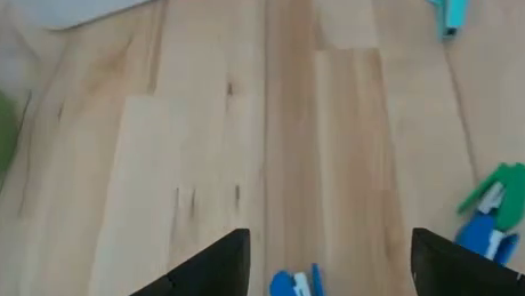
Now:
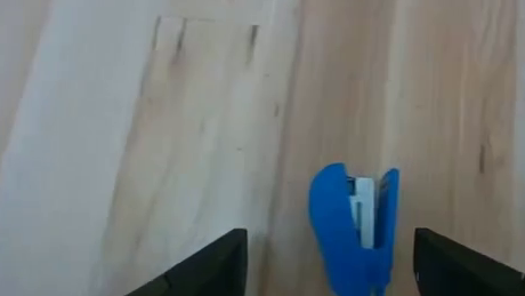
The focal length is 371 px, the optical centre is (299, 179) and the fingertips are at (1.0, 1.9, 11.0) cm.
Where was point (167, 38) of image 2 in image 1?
[184, 200]
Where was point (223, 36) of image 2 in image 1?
[218, 194]
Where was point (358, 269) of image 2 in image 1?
out of view
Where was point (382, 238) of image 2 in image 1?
out of view
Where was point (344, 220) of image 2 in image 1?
out of view
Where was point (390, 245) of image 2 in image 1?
out of view
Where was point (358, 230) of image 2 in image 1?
out of view
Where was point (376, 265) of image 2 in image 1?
out of view
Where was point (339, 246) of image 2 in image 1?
out of view
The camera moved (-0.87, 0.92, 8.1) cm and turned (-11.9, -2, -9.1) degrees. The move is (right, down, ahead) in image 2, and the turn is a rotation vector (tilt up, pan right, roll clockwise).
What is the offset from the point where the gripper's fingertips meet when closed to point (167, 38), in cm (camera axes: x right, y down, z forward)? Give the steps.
Same point in image 1: (184, 200)
Lens distortion: small
With the camera's turn undone = (184, 200) rotated by (11.9, 2, 9.1) degrees = (201, 105)
Parallax in y = 105 - 38 = 67 px
Pixels from centre = 105 - 179 = -74 px
Depth = (focal length * move down - pixels from centre * move ahead) / parallax = (371 * 0.92 - (-74) * 8.1) / 67 = (341.32 - (-599.4)) / 67 = 940.72 / 67 = 14.0 cm
Right of the camera = (x - centre x) * depth / focal length = (167 - 299) * 14.0 / 371 = -5.0 cm
Down from the camera = (y - centre y) * depth / focal length = (38 - 179) * 14.0 / 371 = -5.3 cm
From the fingertips = (right, down, depth) - fingertips = (-5.0, -5.3, 14.0) - (1.0, 1.9, 11.0) = (-6.0, -7.2, 3.0) cm
If I closed now, would that point be between the fingertips? no
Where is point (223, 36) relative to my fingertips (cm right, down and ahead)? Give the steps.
Same point in image 1: (218, 194)
Lens distortion: small
With the camera's turn undone = (218, 194) rotated by (11.9, 2, 9.1) degrees = (235, 105)
Parallax in y = 105 - 36 = 69 px
Pixels from centre = 105 - 179 = -74 px
Depth = (focal length * move down - pixels from centre * move ahead) / parallax = (371 * 0.92 - (-74) * 8.1) / 69 = (341.32 - (-599.4)) / 69 = 940.72 / 69 = 13.6 cm
Right of the camera = (x - centre x) * depth / focal length = (223 - 299) * 13.6 / 371 = -2.8 cm
Down from the camera = (y - centre y) * depth / focal length = (36 - 179) * 13.6 / 371 = -5.2 cm
From the fingertips = (right, down, depth) - fingertips = (-2.8, -5.2, 13.6) - (1.0, 1.9, 11.0) = (-3.8, -7.1, 2.6) cm
If I closed now, would that point be between the fingertips? no
